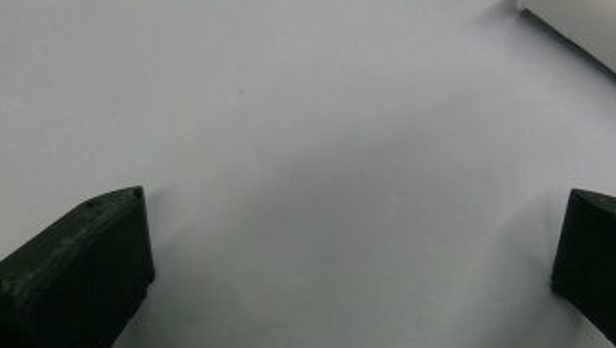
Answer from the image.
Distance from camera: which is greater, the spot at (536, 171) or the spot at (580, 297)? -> the spot at (536, 171)
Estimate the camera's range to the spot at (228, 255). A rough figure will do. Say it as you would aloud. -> four inches
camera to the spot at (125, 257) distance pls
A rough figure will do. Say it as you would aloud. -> three inches
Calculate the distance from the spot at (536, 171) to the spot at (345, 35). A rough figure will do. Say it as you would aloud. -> three inches
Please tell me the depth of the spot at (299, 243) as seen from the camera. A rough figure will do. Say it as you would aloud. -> four inches
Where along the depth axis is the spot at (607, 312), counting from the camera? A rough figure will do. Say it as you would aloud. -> three inches
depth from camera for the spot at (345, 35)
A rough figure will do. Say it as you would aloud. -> five inches
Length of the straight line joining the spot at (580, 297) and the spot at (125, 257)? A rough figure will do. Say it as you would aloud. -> three inches
